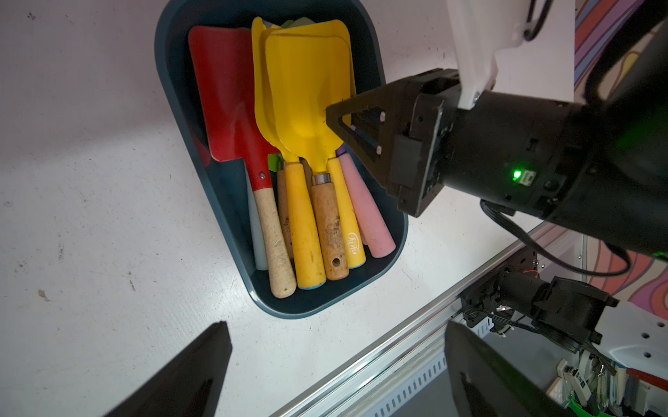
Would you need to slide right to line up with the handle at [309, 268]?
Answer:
no
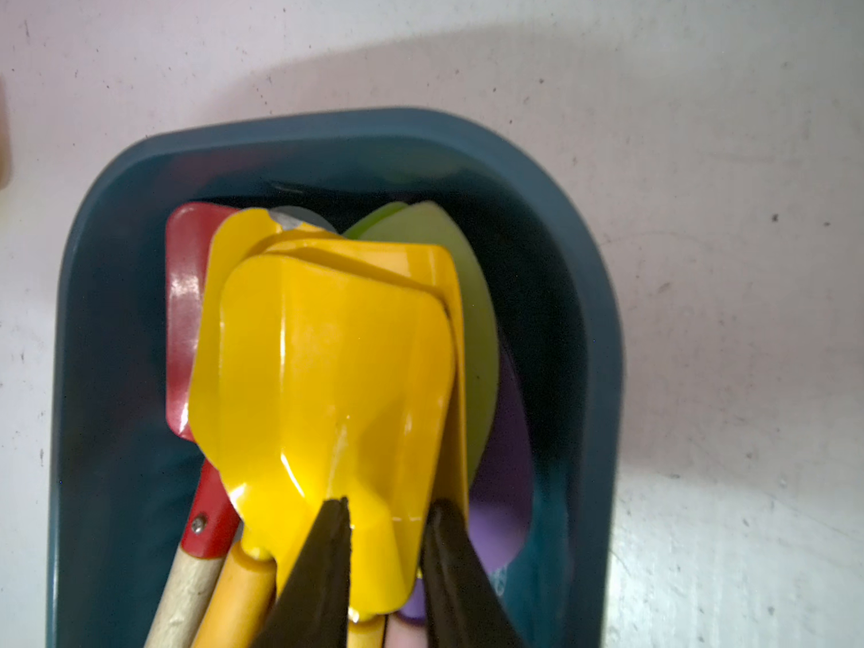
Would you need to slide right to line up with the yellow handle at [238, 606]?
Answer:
no
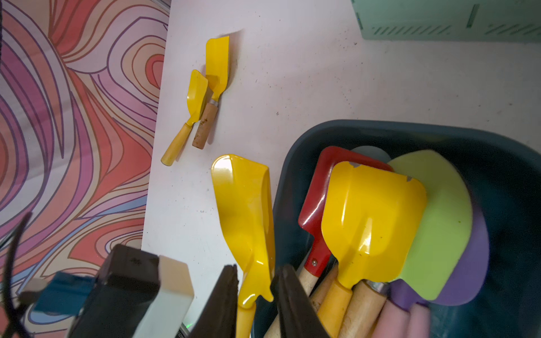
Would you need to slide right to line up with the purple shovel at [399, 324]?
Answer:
yes
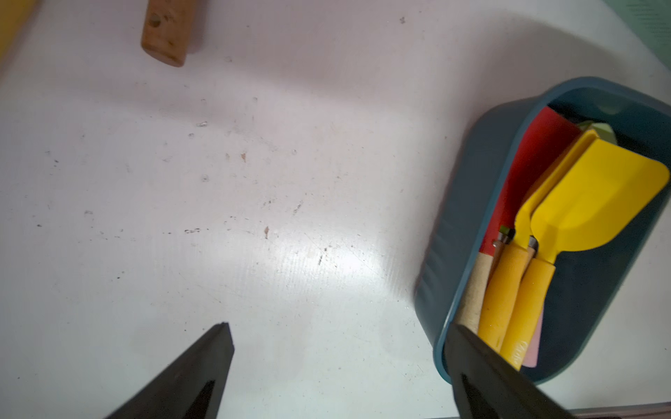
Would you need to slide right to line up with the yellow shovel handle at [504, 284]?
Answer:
yes
